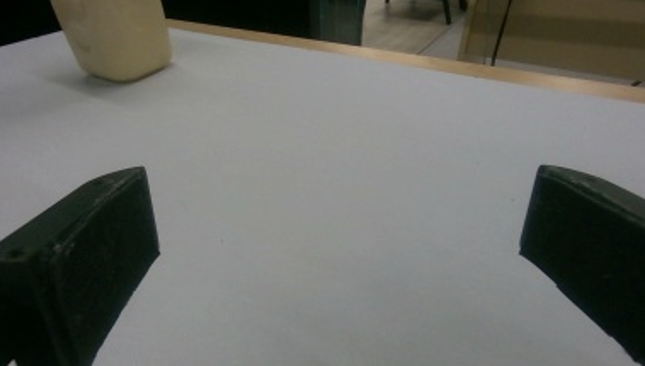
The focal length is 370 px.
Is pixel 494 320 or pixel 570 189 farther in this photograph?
pixel 494 320

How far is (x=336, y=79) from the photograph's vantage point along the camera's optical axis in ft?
1.288

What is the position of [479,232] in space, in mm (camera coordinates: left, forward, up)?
(-87, 208, -28)

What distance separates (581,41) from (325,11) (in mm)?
994

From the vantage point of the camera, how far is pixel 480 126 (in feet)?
0.993

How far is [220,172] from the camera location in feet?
0.853

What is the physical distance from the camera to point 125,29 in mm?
365

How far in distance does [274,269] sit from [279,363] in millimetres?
50

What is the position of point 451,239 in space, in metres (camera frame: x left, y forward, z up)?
(-0.071, 0.204, -0.031)

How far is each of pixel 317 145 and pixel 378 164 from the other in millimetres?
52

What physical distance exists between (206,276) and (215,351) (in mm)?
42

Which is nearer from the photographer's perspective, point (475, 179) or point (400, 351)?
point (400, 351)

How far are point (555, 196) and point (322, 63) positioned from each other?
0.380 m

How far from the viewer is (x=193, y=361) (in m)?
0.151

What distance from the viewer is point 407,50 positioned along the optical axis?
267.0cm

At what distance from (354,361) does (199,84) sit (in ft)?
1.080

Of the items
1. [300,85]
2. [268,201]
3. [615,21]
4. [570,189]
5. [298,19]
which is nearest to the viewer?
[570,189]

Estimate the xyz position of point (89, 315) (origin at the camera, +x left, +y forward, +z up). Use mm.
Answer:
(40, 62, -23)

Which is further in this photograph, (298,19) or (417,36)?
(417,36)

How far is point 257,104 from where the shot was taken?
34.6 centimetres

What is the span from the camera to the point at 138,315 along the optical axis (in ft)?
0.555

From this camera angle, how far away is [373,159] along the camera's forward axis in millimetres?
269

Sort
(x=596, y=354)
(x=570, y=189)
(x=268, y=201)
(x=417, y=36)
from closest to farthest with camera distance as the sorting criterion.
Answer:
(x=570, y=189)
(x=596, y=354)
(x=268, y=201)
(x=417, y=36)
